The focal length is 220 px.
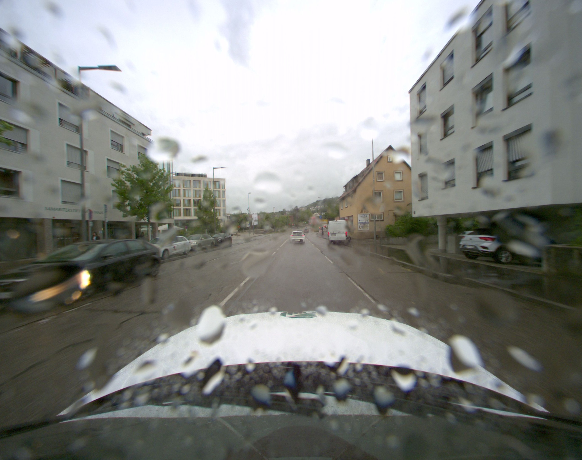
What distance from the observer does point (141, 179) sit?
1936 cm

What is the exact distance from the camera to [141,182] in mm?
19233

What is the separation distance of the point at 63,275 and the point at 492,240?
47.0 feet

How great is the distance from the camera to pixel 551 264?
6324mm

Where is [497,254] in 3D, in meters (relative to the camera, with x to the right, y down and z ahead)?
(8.34, 1.03, 8.95)

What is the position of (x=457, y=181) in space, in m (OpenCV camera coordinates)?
(8.41, -2.39, 11.29)

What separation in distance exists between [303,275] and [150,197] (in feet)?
62.2

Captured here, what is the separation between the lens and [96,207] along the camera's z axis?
20107mm

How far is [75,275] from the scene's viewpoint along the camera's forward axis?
5.44 meters

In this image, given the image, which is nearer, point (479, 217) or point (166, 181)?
point (479, 217)

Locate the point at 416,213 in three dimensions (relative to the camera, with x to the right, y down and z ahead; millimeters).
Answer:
(8569, -1049, 15338)

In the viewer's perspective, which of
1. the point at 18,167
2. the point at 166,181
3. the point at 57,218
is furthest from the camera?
the point at 166,181

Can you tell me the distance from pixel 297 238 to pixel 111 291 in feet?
59.7

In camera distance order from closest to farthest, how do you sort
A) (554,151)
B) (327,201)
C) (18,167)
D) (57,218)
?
1. (554,151)
2. (18,167)
3. (57,218)
4. (327,201)

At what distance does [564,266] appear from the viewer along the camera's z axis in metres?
6.01

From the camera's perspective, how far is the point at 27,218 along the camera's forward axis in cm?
1565

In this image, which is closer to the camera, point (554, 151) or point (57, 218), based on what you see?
point (554, 151)

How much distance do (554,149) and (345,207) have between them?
29.8m

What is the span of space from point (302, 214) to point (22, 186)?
4918cm

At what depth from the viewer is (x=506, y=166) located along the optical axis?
28.7ft

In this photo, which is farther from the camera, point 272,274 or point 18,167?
point 18,167

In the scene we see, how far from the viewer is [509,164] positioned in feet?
28.5

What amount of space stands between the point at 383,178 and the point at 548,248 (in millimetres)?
25376
